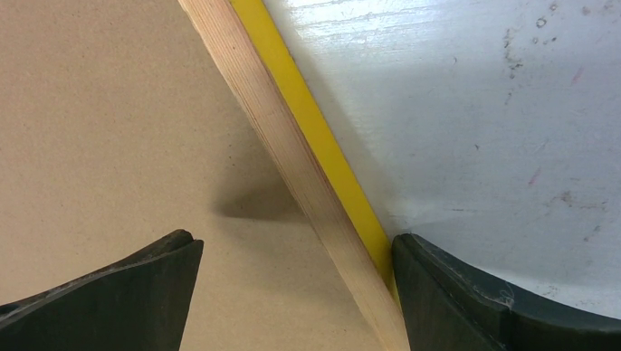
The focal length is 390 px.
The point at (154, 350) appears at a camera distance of 0.105 metres.
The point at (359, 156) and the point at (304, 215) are 0.032 metres apart.
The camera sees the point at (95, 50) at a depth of 0.147 metres.
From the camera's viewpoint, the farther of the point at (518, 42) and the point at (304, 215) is the point at (304, 215).
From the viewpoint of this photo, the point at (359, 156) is 0.141 metres away.
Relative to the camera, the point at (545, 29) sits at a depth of 0.108 metres.
